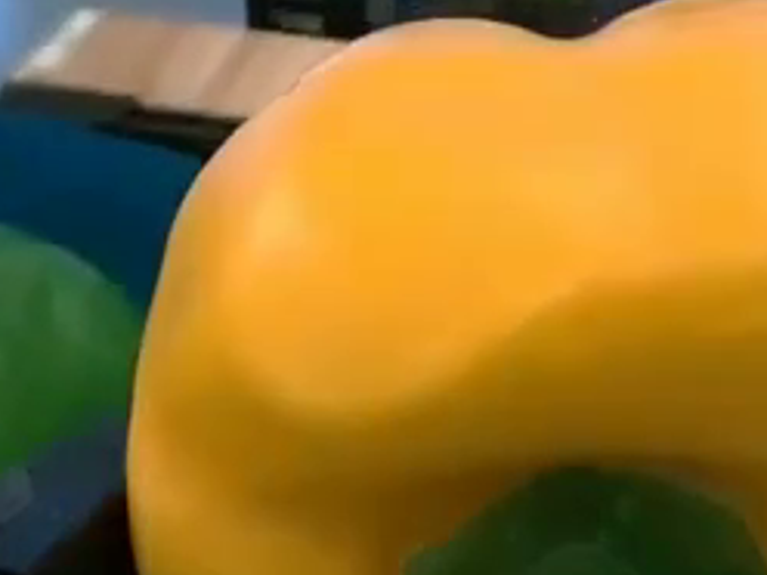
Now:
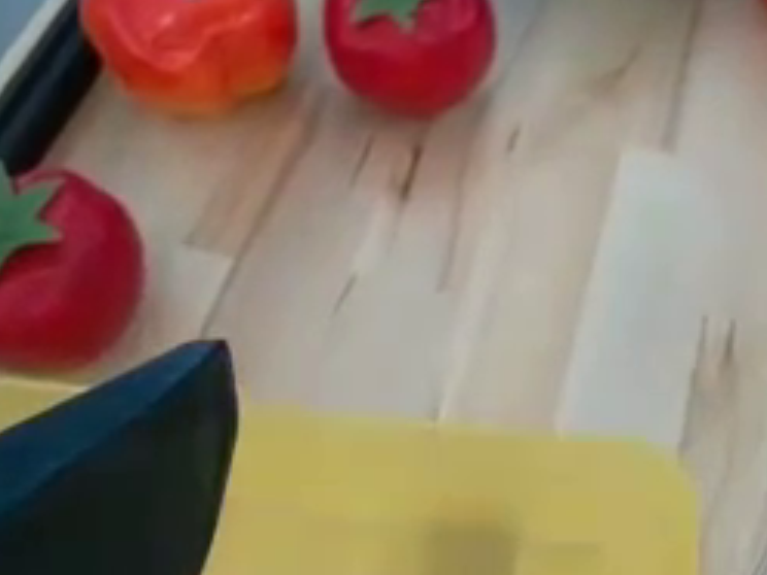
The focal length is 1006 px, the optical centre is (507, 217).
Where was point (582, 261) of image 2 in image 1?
out of view
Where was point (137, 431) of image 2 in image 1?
on the gripper
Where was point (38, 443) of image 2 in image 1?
on the gripper
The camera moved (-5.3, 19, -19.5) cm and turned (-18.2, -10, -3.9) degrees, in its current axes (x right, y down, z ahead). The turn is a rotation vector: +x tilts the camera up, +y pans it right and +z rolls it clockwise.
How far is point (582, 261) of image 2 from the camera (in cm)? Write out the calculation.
In image 1: out of view, so can't triangulate
Depth: about 38.1 cm
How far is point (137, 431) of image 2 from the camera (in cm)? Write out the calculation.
In image 1: it moves with the camera, so can't triangulate
Depth: about 8.4 cm
